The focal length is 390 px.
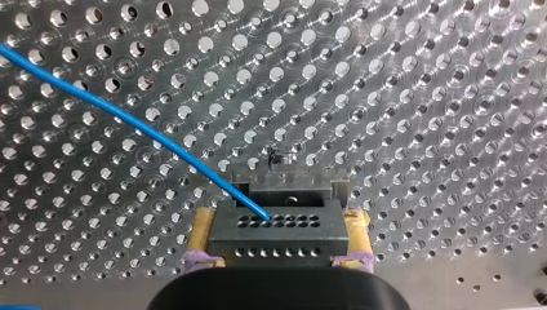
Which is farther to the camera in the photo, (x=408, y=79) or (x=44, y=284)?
(x=44, y=284)

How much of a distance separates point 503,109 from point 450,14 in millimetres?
75

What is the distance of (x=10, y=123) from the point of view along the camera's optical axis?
25.1 centimetres

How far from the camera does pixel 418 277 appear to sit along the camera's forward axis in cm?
32.1

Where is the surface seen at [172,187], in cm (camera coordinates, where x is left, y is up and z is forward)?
(7.3, -1.6, 27.6)

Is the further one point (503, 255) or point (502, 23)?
point (503, 255)

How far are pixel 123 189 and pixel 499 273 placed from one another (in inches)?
12.03

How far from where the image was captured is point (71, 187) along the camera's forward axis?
0.277 m

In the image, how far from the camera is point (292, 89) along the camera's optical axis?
246 mm

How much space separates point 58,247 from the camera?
0.297 m

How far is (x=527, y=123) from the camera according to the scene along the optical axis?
260mm

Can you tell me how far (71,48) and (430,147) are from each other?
236 millimetres

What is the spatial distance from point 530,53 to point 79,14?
26.9cm

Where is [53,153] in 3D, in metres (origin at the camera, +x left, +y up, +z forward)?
(0.148, 0.009, 0.261)

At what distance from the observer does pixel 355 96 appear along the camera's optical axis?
0.811 feet

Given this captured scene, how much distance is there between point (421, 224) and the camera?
0.297 metres

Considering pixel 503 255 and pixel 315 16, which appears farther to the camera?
pixel 503 255

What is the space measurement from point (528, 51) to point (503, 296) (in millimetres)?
211

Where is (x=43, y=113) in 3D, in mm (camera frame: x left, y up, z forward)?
(147, 34, 248)

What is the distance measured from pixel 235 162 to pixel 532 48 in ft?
0.652

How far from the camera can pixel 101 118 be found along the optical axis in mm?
250
